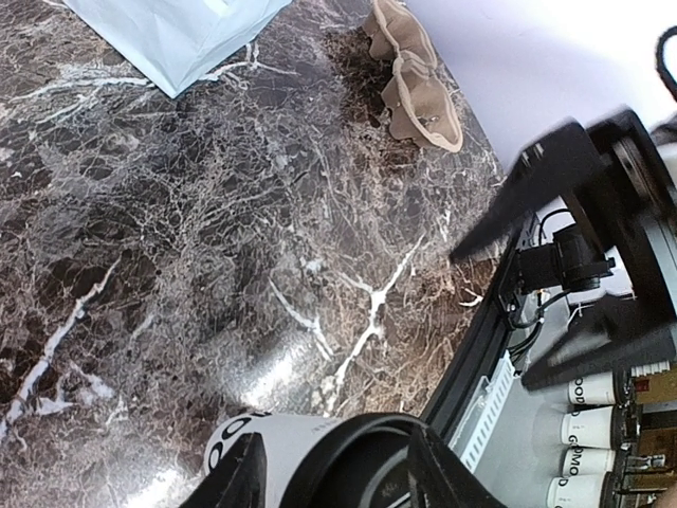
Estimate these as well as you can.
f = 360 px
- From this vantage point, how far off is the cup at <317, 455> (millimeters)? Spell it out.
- one hundred ten millimetres
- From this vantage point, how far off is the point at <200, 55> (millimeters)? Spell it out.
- one hundred eighty millimetres
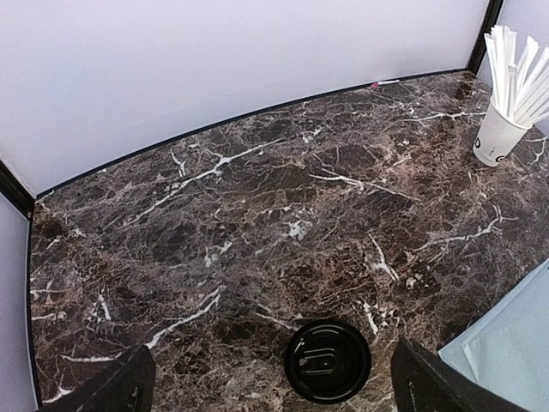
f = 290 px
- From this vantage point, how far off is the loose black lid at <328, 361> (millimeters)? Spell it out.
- two hundred seventy-two millimetres
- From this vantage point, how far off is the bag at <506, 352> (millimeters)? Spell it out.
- two hundred fifty-two millimetres
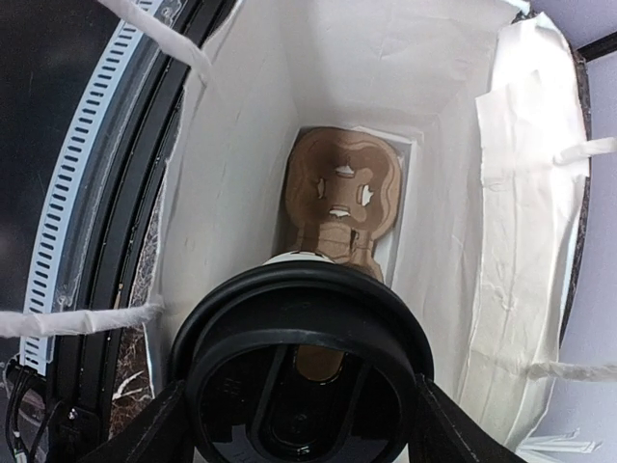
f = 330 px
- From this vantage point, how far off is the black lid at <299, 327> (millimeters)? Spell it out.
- seventy-eight millimetres
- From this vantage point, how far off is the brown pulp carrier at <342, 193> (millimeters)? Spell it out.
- three hundred twenty millimetres
